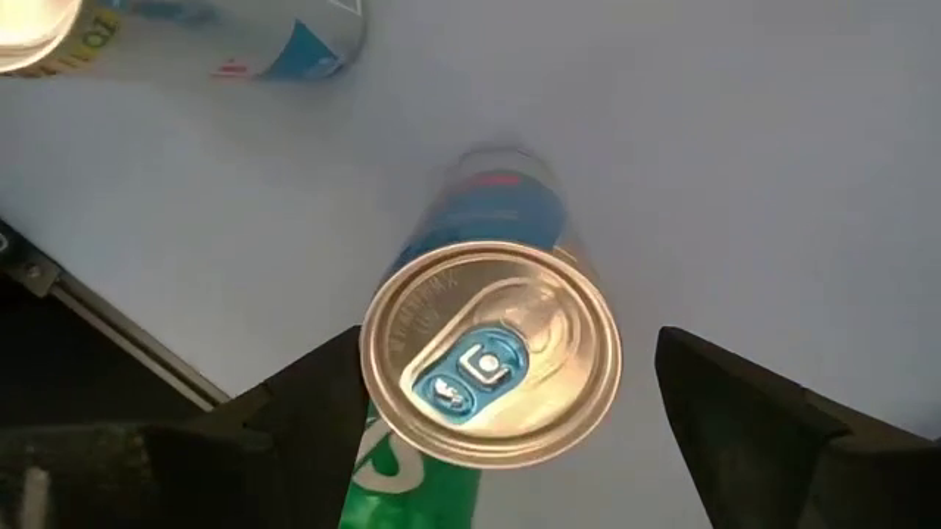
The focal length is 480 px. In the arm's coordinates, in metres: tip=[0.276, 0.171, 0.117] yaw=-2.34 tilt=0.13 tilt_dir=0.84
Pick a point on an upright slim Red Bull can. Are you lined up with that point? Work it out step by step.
Upright slim Red Bull can: at (490, 350)
Where the gripper would land: (520, 348)
Offset right in the picture ≈ -0.005 m
Offset up in the picture ≈ 0.011 m
Picture right, in the arm's axes = (cos(yaw), sin(yaw)) = (cos(-2.34), sin(-2.34)) = (-0.696, -0.718)
Picture up, in the arm's axes = (-sin(yaw), cos(yaw)) = (0.718, -0.696)
Move = offset right × picture right + offset up × picture up = -0.005 × (-0.696, -0.718) + 0.011 × (0.718, -0.696) = (0.011, -0.004) m
Goal = tip + move = (0.276, 0.171) + (0.011, -0.004) = (0.287, 0.167) m
Distance to move = √(0.011² + (-0.004)²) = 0.012 m
Lined up (within 0.02 m)? 0.012 < 0.02, so yes
